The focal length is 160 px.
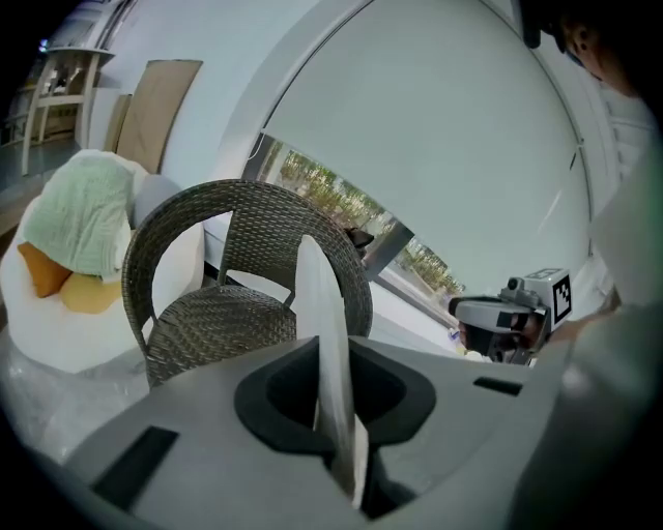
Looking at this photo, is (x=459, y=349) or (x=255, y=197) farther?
(x=459, y=349)

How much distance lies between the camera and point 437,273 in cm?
77.7

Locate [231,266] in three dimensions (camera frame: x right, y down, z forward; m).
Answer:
(-0.210, 0.004, 0.300)

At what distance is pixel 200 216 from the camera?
0.209 metres

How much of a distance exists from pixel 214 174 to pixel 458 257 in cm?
99.0

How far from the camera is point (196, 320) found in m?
0.212

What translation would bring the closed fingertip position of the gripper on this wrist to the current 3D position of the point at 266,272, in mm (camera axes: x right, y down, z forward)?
(-148, -35, 220)

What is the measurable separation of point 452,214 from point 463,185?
4.57 inches

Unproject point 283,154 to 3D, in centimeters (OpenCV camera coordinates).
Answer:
(-21.2, -50.0, 60.5)

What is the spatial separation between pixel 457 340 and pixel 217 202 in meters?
1.130

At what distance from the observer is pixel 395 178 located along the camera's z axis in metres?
0.447

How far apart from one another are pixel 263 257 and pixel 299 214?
0.117 m

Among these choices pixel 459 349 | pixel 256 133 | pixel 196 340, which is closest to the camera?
pixel 196 340

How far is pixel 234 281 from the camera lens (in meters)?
0.335

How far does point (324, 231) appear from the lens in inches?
12.24

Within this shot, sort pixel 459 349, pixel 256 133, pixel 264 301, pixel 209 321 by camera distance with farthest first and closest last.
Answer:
1. pixel 459 349
2. pixel 256 133
3. pixel 264 301
4. pixel 209 321

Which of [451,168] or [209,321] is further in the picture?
[451,168]

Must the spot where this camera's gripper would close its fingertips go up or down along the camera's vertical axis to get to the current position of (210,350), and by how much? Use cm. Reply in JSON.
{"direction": "down", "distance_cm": 8.5}

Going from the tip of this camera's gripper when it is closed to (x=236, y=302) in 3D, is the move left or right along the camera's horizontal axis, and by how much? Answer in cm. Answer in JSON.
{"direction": "left", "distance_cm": 20.1}

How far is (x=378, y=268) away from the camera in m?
0.617

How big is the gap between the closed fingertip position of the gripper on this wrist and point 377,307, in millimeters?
507

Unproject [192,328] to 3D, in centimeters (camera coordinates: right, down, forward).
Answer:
(-23.0, 10.7, 19.8)

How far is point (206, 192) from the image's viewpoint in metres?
0.198

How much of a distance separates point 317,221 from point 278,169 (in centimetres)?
54.0

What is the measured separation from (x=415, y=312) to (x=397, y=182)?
2.037ft

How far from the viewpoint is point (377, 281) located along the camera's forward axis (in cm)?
70.8

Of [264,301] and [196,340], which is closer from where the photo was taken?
[196,340]
